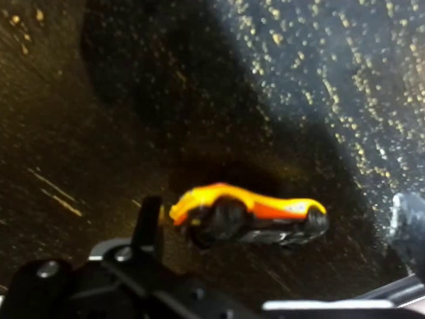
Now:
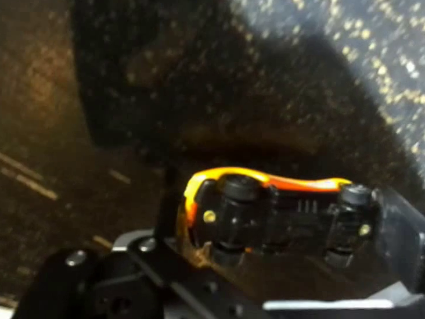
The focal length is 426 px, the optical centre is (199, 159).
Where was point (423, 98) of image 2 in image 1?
[387, 173]
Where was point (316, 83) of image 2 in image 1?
[309, 155]
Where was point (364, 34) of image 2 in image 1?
[353, 126]
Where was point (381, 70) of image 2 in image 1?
[360, 151]
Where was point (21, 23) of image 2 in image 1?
[93, 89]
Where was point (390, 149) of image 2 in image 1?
[355, 206]
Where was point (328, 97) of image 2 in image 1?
[316, 166]
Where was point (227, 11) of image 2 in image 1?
[255, 99]
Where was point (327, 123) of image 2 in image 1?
[311, 183]
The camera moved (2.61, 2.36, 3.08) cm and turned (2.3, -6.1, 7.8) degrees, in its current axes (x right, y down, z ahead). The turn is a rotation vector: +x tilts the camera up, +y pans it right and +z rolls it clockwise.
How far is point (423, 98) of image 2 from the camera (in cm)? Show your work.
Same point in image 1: (387, 173)
Lens distortion: small
Without the rotation = (387, 173) rotated by (-2.3, 6.1, -7.8) degrees = (446, 161)
Shift in y = 161 - 98 = 63 px
Pixels from centre = 161 - 159 = 2 px
Depth = (focal length * move down - pixels from centre * move ahead) / shift = (426 * 2.36 - 2 * 3.08) / 63 = (1005.36 - 6.16) / 63 = 999.2 / 63 = 15.9 cm
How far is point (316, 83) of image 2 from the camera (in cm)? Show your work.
Same point in image 1: (309, 155)
Lens distortion: small
Without the rotation = (309, 155) rotated by (-2.3, 6.1, -7.8) degrees = (358, 154)
Shift in y = 154 - 83 = 71 px
Pixels from centre = 154 - 159 = -5 px
Depth = (focal length * move down - pixels from centre * move ahead) / shift = (426 * 2.36 - (-5) * 3.08) / 71 = (1005.36 - (-15.4)) / 71 = 1020.76 / 71 = 14.4 cm
